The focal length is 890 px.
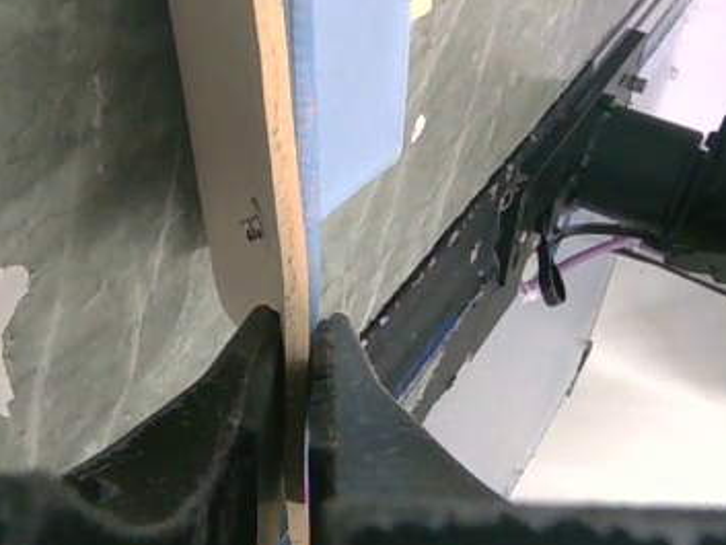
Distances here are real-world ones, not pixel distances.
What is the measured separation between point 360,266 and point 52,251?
0.152 m

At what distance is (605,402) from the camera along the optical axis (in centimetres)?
114.1

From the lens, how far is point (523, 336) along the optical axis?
62.9 centimetres

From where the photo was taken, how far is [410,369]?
0.397 metres

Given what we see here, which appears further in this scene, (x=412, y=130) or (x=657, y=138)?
(x=657, y=138)

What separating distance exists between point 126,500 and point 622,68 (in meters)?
0.509

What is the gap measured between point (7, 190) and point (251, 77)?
5.2cm

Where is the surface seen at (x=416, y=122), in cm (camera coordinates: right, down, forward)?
(1.8, -5.1, 29.8)

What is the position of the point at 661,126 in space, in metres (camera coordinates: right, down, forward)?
(0.162, -0.080, 0.483)

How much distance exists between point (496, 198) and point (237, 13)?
312 mm

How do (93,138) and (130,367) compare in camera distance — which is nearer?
(93,138)

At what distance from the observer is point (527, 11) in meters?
0.357

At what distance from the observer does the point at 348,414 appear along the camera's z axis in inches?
3.86

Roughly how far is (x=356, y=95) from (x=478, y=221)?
0.696 ft

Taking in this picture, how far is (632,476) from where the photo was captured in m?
1.093

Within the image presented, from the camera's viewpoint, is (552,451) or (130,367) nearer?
(130,367)

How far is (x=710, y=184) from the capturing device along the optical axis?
0.458 m

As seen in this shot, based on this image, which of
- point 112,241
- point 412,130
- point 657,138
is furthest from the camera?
point 657,138

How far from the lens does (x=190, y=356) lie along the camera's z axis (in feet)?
0.744

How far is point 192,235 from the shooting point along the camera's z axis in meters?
0.206

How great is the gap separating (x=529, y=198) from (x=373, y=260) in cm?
15.6

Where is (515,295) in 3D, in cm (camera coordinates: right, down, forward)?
(9.1, 1.3, 54.0)

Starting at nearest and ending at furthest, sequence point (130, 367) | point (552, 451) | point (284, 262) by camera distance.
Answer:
point (284, 262)
point (130, 367)
point (552, 451)
